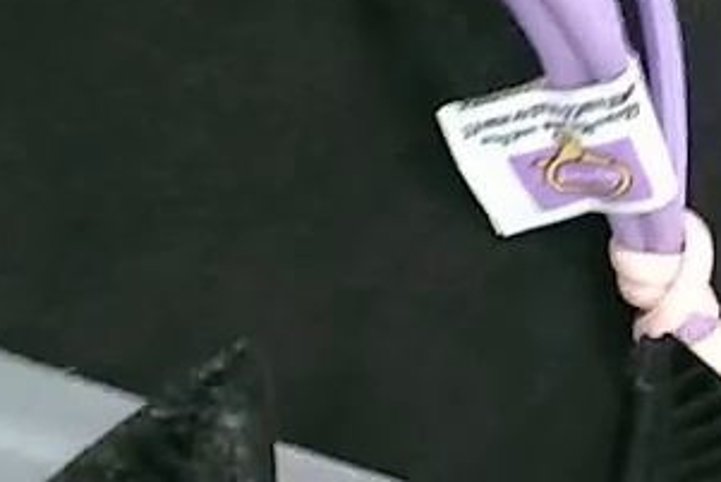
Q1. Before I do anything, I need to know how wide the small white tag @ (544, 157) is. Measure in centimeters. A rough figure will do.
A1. Around 3 centimeters.

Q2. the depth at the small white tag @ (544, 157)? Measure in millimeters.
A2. Around 171 millimeters.

